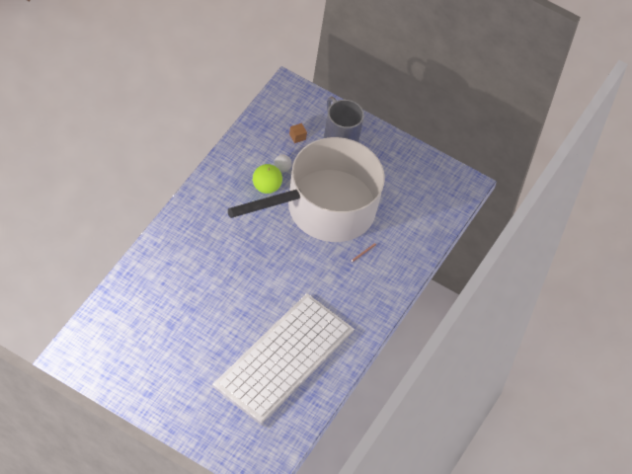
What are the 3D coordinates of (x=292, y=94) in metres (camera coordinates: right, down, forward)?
(-0.053, -0.326, 4.109)

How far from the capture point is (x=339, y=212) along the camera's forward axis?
149.35 inches

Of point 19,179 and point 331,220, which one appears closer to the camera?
point 331,220

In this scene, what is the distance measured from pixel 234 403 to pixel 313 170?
614 millimetres

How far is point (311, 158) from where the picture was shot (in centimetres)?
393.5

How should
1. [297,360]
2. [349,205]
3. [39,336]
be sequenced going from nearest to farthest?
[297,360] → [349,205] → [39,336]

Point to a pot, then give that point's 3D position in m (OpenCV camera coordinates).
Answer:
[330, 190], at (0.032, -0.103, 3.962)

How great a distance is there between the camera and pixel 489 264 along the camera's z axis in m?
3.26

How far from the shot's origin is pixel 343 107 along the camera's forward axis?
13.166ft

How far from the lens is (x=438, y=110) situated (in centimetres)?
431.2

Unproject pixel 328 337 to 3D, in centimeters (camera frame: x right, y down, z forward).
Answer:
(2.6, 20.8, 373.6)

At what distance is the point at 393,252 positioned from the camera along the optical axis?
3.89 metres

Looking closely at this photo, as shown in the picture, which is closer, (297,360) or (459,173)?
(297,360)

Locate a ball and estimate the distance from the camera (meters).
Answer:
[282,163], 3.950 meters

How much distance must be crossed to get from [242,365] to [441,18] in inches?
37.95

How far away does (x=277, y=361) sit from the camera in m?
3.69

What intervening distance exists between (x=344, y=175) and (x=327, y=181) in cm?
4.2

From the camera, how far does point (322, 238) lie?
388.3 centimetres

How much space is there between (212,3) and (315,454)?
150.5 cm
